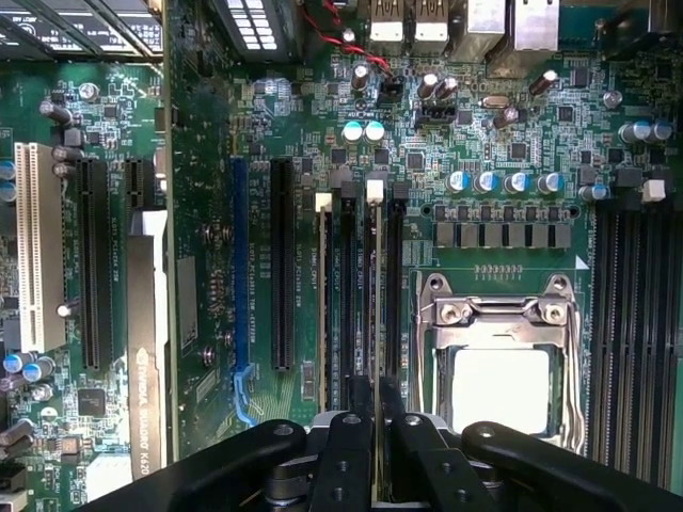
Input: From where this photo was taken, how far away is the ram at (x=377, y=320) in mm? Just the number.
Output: 181
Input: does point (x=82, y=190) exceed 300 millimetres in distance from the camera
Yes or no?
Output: no
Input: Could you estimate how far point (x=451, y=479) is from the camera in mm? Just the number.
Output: 79
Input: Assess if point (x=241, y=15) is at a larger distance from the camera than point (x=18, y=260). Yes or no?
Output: no
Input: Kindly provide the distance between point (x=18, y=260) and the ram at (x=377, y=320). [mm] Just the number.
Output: 149
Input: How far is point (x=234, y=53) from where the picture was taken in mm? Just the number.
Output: 172
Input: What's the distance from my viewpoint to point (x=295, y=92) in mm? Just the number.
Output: 182
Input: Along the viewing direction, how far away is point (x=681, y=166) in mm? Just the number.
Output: 188
